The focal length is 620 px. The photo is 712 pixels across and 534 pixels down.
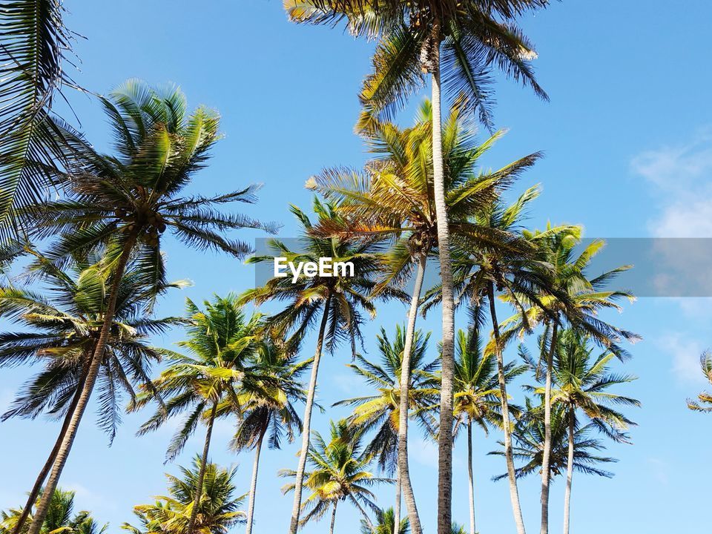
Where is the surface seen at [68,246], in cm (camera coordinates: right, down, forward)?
(-750, -54, 1677)

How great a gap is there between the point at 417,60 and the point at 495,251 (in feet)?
18.0

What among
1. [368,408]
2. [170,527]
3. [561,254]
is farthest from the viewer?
[170,527]

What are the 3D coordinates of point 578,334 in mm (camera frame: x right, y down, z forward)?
(8829, 2687, 23956)

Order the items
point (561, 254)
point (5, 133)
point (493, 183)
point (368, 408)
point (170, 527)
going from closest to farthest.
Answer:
1. point (5, 133)
2. point (493, 183)
3. point (561, 254)
4. point (368, 408)
5. point (170, 527)

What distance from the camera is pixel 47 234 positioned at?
16141 mm

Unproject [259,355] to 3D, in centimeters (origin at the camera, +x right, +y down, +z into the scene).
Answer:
(-446, 412, 2912)

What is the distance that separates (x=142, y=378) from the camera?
73.5ft

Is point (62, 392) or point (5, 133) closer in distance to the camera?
point (5, 133)

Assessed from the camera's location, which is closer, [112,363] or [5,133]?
[5,133]

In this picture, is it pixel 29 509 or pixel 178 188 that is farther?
pixel 29 509

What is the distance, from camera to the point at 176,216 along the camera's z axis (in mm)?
16895

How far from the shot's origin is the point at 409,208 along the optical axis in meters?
15.6

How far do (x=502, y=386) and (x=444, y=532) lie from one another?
35.7 feet

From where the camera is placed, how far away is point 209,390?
2285cm

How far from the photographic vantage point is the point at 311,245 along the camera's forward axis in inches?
939

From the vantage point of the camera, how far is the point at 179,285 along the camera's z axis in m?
20.0

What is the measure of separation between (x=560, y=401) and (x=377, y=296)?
47.9 feet

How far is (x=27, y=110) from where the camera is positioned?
12.9 ft

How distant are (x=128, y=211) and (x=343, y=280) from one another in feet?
29.8

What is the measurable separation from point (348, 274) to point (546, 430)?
10.0 metres

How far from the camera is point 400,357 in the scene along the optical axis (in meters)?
30.6

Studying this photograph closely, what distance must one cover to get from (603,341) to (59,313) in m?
19.0
